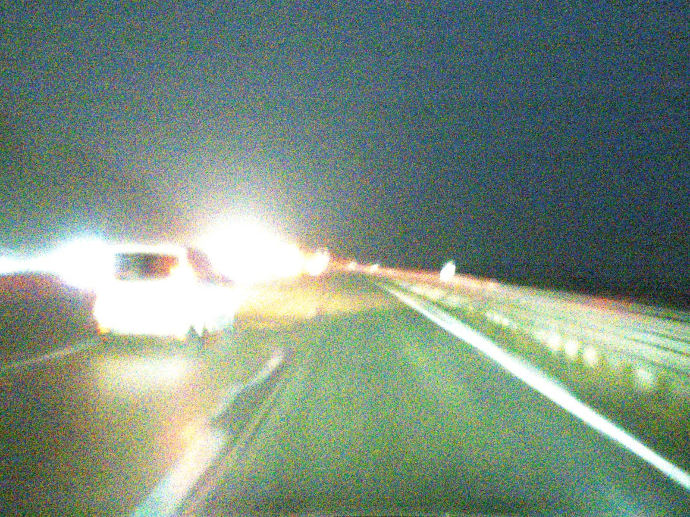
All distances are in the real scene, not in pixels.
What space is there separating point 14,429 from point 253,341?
24.3ft

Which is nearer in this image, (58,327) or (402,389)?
(402,389)

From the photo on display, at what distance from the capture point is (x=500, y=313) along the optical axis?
1728 cm

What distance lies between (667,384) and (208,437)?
18.7 feet

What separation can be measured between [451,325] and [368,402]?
9994 millimetres

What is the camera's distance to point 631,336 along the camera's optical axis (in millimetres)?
8528

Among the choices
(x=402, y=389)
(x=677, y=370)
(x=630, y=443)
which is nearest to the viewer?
(x=630, y=443)

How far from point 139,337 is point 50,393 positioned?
8.37ft

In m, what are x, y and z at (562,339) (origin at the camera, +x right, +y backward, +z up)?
(4.02, -12.72, -1.43)

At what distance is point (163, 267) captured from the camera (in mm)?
10971

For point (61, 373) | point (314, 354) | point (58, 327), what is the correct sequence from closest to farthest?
1. point (61, 373)
2. point (58, 327)
3. point (314, 354)

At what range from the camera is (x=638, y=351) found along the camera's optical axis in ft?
27.5

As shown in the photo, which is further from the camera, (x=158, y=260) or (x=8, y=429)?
(x=158, y=260)

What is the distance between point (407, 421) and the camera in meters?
6.85

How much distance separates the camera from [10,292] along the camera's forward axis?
28555 millimetres

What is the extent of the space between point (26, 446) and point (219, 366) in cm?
446

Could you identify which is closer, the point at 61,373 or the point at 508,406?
the point at 508,406

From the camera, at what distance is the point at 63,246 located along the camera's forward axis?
35.0ft

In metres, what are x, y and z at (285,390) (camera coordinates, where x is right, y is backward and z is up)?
(-0.69, -8.13, -1.47)

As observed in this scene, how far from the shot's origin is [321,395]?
26.7 ft

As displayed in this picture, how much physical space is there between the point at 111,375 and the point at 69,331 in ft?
4.44

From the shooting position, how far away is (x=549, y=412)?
287 inches

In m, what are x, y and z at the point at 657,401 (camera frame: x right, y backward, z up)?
(3.44, -7.51, -1.50)
